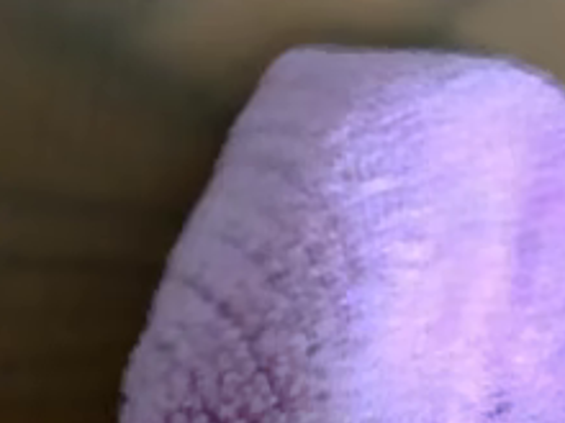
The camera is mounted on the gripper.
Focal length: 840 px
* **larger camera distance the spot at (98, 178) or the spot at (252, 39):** the spot at (252, 39)
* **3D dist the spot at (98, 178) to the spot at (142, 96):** 2.2 cm
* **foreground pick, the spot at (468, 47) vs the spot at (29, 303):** the spot at (29, 303)
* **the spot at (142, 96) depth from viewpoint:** 18.1 cm
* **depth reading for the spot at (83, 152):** 17.1 cm
